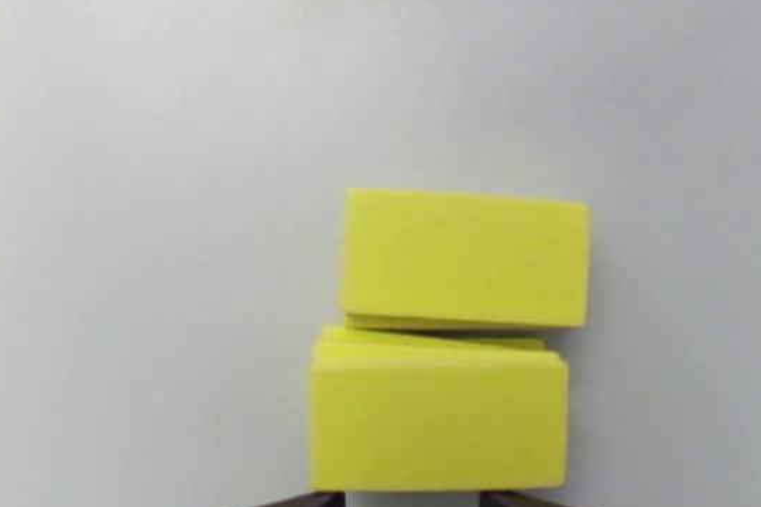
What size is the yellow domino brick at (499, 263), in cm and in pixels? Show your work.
Real size ≈ 4.1 cm
Endpoints: (343, 256), (586, 268)
Apparent size = sqrt((586 - 343)^2 + (268 - 256)^2) = 243 px
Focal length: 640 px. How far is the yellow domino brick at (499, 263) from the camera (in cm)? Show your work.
Depth = focal length * real size / apparent size = 640 * 4.1 / 243 = 10.8 cm
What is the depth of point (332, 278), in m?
0.123
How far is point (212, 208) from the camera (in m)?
0.122
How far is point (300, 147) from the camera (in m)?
0.121
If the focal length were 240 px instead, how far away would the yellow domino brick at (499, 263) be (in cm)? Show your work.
Depth = focal length * real size / apparent size = 240 * 4.1 / 243 = 4.0 cm
